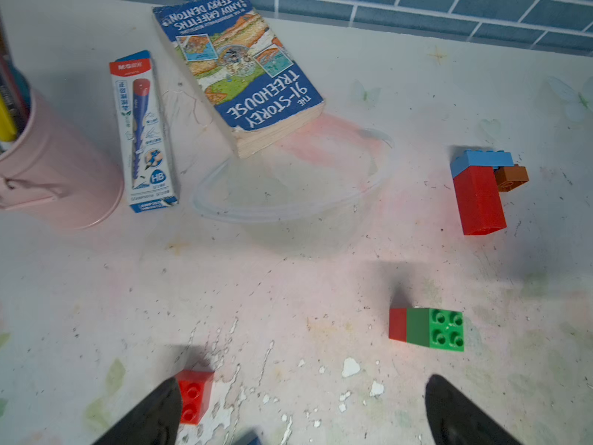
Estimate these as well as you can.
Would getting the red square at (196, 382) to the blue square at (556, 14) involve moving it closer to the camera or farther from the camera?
farther
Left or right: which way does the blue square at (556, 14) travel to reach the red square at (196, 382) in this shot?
left
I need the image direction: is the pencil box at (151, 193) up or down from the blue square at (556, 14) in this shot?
down
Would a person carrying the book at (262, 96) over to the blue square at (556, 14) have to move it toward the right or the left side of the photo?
right
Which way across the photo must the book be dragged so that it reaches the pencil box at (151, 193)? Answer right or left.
left
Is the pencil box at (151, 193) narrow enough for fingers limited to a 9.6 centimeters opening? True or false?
true
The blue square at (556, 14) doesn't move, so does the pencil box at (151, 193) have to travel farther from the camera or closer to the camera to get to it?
farther
